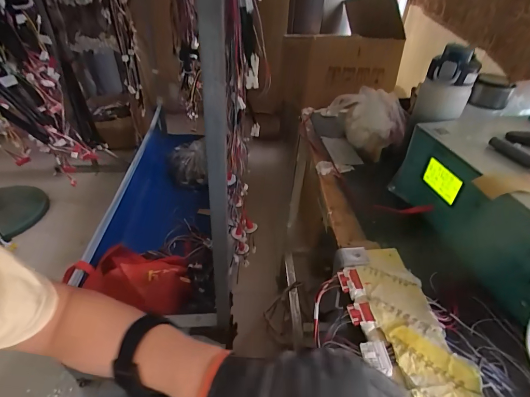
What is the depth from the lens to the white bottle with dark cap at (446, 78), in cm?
50.9
